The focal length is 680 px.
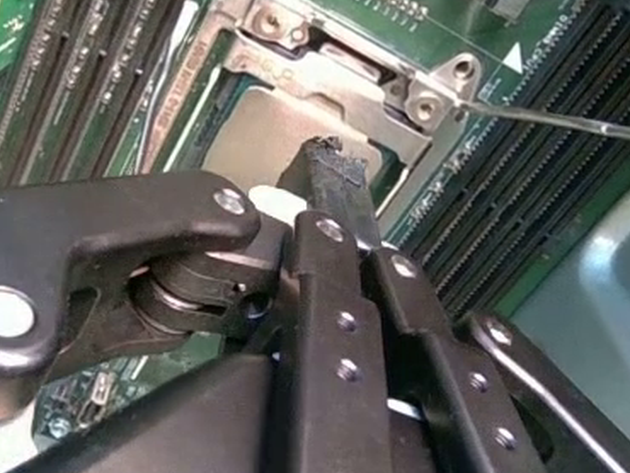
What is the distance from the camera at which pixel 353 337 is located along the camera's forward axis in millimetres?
91

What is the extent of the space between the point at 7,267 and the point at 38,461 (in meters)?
0.02

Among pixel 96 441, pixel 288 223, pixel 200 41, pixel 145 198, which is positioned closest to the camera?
pixel 96 441

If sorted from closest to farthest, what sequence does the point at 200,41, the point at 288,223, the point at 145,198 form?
the point at 145,198
the point at 288,223
the point at 200,41

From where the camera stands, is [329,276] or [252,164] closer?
[329,276]

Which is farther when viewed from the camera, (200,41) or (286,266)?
(200,41)

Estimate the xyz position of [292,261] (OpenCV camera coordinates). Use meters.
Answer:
(-0.004, 0.004, 0.108)

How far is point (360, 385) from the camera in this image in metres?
0.08

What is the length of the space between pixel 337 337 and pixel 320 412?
1.6 centimetres

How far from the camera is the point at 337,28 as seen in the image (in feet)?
0.54

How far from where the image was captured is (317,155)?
6.16 inches

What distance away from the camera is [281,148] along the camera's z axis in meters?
0.18

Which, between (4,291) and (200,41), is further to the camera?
(200,41)

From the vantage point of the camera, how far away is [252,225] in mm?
112

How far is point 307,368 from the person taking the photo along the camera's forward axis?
0.261 ft

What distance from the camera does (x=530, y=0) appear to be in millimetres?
170

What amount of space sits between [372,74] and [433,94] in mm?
17

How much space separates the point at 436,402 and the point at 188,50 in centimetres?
11.6

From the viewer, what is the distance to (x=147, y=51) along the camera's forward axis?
0.556ft

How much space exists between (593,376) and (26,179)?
164 mm

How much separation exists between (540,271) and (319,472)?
0.16 metres

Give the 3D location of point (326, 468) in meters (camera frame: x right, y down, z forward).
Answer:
(0.001, 0.023, 0.067)

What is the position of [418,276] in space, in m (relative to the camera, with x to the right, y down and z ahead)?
(0.019, 0.007, 0.128)
